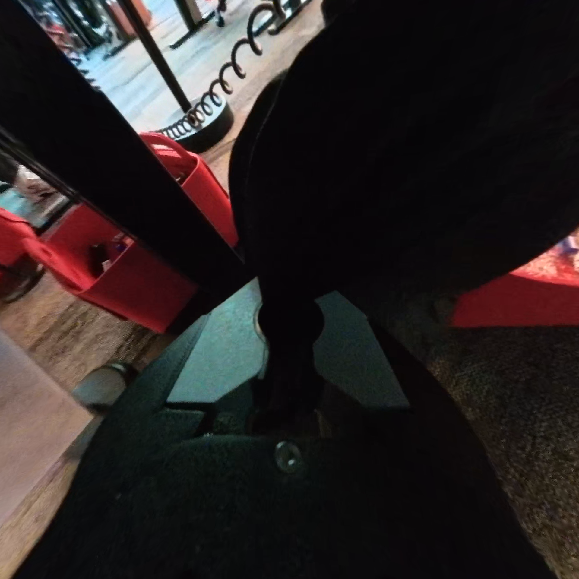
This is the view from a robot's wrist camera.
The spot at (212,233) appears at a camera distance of 33.0 cm.
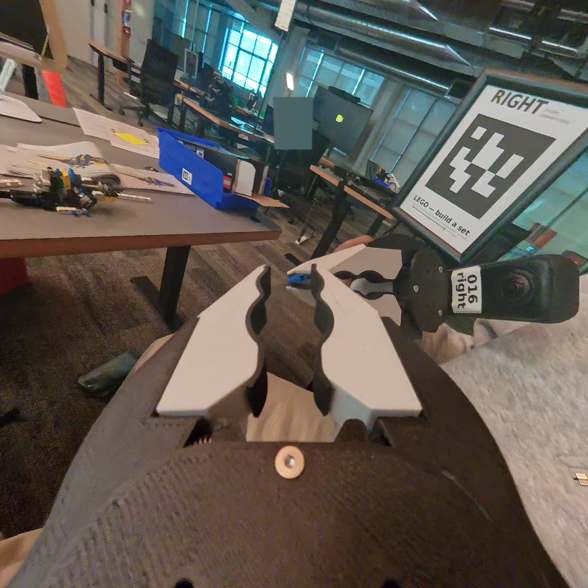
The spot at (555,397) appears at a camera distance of 21.9 cm.
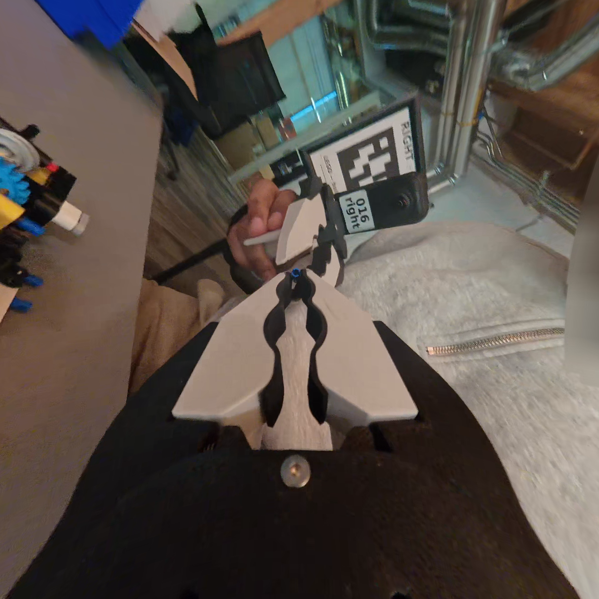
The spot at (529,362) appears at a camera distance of 21.7 cm.
